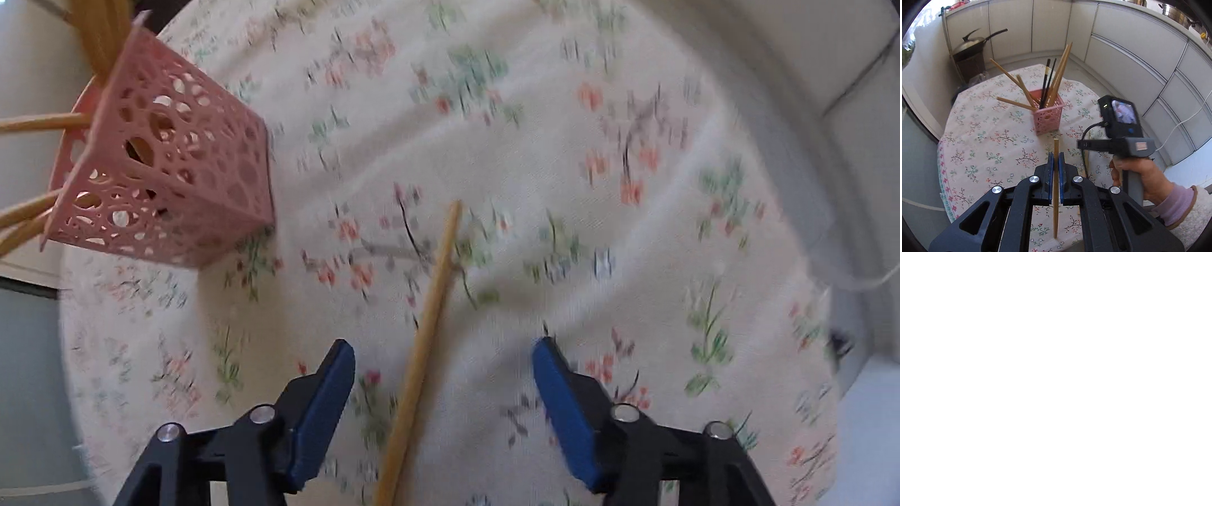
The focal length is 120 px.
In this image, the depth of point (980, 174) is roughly 23.7 centimetres.
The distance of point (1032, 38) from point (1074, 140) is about 114.7 centimetres.
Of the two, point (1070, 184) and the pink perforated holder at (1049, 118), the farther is the pink perforated holder at (1049, 118).
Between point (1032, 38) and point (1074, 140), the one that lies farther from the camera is point (1032, 38).
